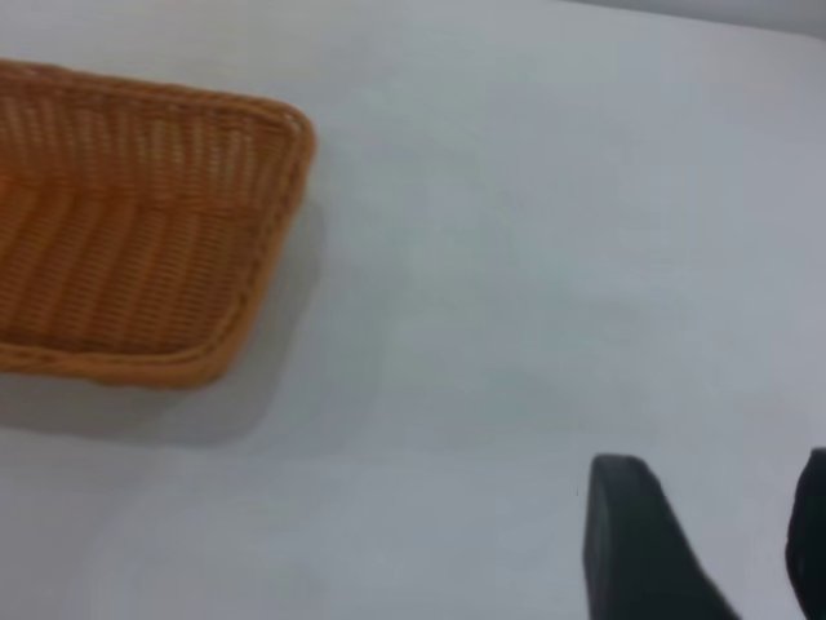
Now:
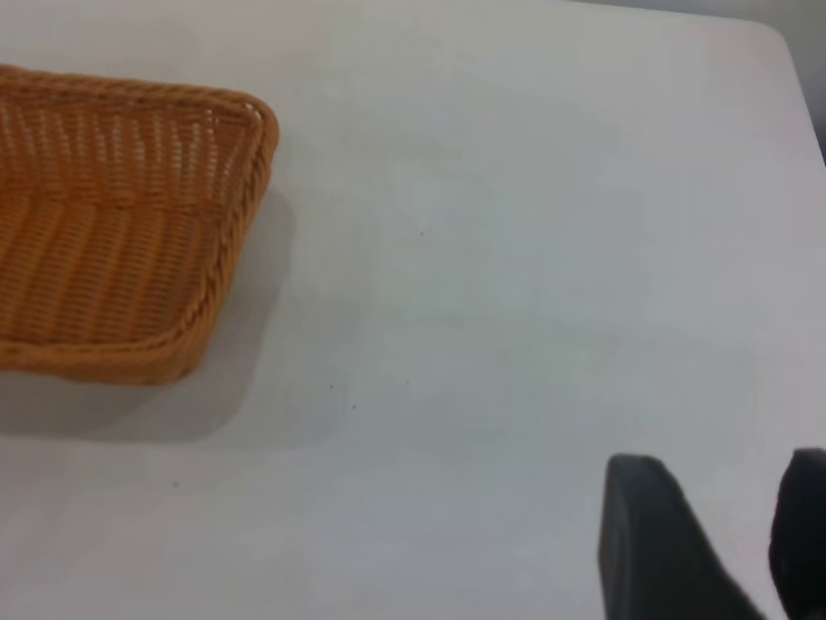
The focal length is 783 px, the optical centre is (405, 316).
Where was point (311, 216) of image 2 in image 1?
[345, 224]
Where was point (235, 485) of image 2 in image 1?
[258, 493]
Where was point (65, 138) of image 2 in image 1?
[106, 139]
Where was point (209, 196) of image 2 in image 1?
[245, 202]
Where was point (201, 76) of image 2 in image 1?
[243, 76]
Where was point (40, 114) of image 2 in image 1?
[84, 114]
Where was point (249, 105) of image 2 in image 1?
[289, 115]
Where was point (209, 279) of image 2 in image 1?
[242, 294]
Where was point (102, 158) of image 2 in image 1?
[142, 160]
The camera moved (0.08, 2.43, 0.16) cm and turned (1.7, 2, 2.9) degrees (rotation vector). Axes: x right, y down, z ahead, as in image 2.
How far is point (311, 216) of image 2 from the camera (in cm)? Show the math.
In image 1: (345, 224)
Lens distortion: small
Without the rotation = (345, 224) rotated by (-1.7, -2, -2.9) degrees = (314, 251)
Shift in y = 251 - 216 = 35 px
Pixels from centre = 251 - 316 = -65 px
Depth = (focal length * move down - pixels from centre * move ahead) / shift = (783 * 2.43 - (-65) * 0.16) / 35 = (1902.69 - (-10.4)) / 35 = 1913.09 / 35 = 54.7 cm
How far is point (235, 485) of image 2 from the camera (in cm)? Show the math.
In image 1: (258, 493)
Lens distortion: small
Without the rotation = (258, 493) rotated by (-1.7, -2, -2.9) degrees = (238, 527)
Shift in y = 527 - 485 = 42 px
Pixels from centre = 527 - 316 = 211 px
Depth = (focal length * move down - pixels from centre * move ahead) / shift = (783 * 2.43 - 211 * 0.16) / 42 = (1902.69 - 33.76) / 42 = 1868.93 / 42 = 44.5 cm
